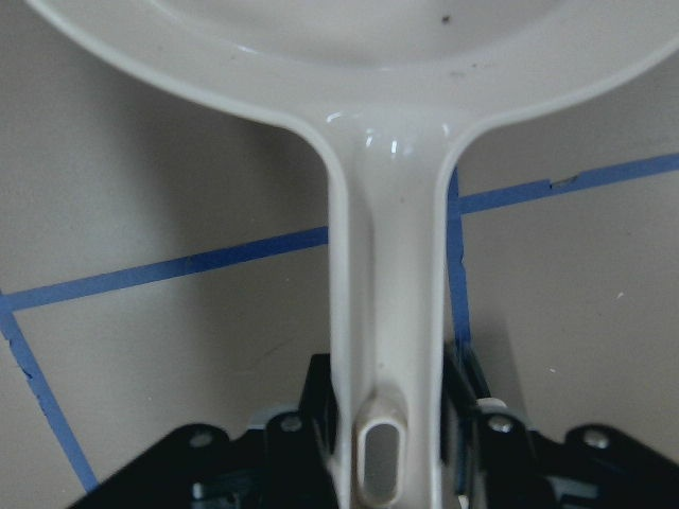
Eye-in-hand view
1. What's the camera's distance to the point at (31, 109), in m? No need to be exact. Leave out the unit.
0.21
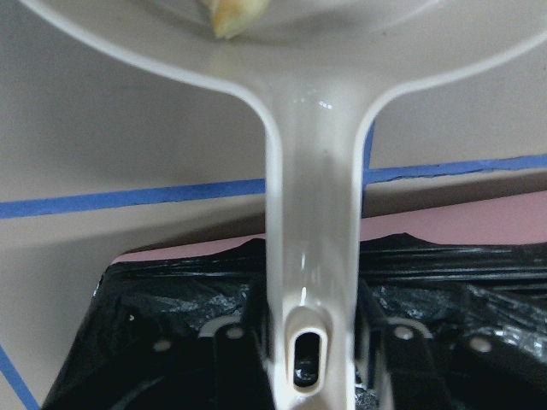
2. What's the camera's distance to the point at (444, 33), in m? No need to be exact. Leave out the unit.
0.15
